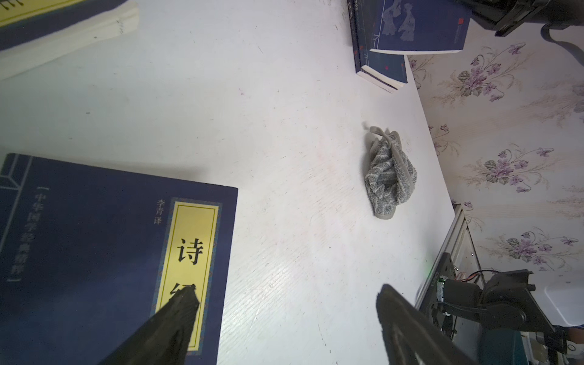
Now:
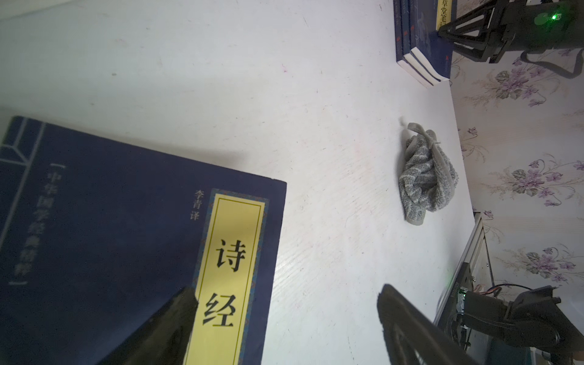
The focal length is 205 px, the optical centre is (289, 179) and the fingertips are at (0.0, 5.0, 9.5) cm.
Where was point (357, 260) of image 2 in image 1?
[324, 254]
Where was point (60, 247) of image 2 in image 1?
[46, 251]
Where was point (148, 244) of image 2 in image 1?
[118, 245]
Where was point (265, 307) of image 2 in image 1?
[222, 292]
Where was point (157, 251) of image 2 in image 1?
[126, 251]
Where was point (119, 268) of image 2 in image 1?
[95, 266]
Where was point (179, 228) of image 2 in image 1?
[144, 231]
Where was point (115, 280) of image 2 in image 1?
[92, 275]
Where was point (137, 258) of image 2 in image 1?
[110, 258]
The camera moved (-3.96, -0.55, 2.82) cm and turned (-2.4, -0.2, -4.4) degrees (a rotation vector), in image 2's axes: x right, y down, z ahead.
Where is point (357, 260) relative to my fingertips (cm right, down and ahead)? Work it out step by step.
Match in image 1: (324, 254)
Lens distortion: small
Corrected for the turn = (324, 254) rotated by (2.4, 0.2, 4.4) degrees = (319, 247)
Shift in x = 319 − 357 = -38 px
Pixels from centre = 319 − 289 = 30 px
Depth = (focal length × move right − pixels from centre × move ahead) ÷ shift = (205 × (-3.96) − 30 × 2.82) ÷ (-38) = (-811.8 − 84.6) ÷ (-38) = -896.4 ÷ (-38) = 23.6 cm
Right of the camera ≈ 7.8 cm
Down from the camera ≈ 8.8 cm
From the fingertips = (right, down, depth) − fingertips = (7.8, 8.8, 23.6) − (0.0, 5.0, 9.5) = (7.8, 3.8, 14.1) cm
Would closing now pinch that exact spot? no
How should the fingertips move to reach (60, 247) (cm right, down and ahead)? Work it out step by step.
Match in image 1: (46, 251)
Lens distortion: small
Corrected for the turn = (46, 251) rotated by (2.4, 0.2, 4.4) degrees = (46, 223)
Shift in y = 223 − 247 = -24 px
Pixels from centre = 223 − 179 = 44 px
Depth = (focal length × move down − pixels from centre × move ahead) ÷ shift = (205 × (-0.55) − 44 × 2.82) ÷ (-24) = (-112.75 − 124.08) ÷ (-24) = -236.83 ÷ (-24) = 9.9 cm
Right of the camera ≈ -11.1 cm
Down from the camera ≈ 3.1 cm
From the fingertips = (right, down, depth) − fingertips = (-11.1, 3.1, 9.9) − (0.0, 5.0, 9.5) = (-11.1, -1.9, 0.4) cm
Would closing now pinch that exact spot? no
